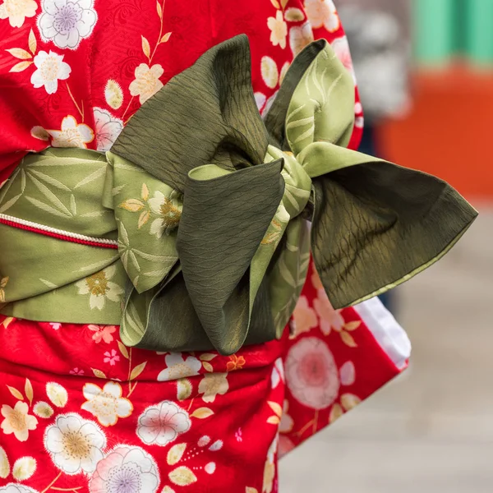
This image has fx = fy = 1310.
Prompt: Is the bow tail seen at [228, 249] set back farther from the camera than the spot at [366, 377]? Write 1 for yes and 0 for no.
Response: 0

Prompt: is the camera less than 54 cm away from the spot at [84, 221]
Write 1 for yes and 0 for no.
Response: 0

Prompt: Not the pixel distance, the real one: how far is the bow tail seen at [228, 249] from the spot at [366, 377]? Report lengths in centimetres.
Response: 41 cm

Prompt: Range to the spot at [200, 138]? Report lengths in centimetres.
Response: 132 cm

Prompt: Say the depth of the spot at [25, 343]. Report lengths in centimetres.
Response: 138 cm

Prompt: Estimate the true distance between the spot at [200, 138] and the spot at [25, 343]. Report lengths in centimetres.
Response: 29 cm

